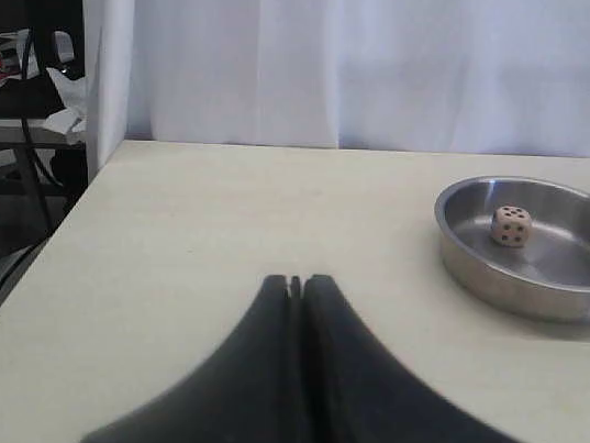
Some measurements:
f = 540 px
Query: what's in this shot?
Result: A mostly empty light tabletop with a round metal bowl holding a die on the right, a white curtain behind, and dark blurry gripper fingers at the bottom.
Query: Tell me the distance between the camera and pixel (353, 209).
Result: Approximately 22.2 inches
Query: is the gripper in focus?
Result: No, it's blurry.
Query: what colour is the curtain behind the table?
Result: The curtain is white.
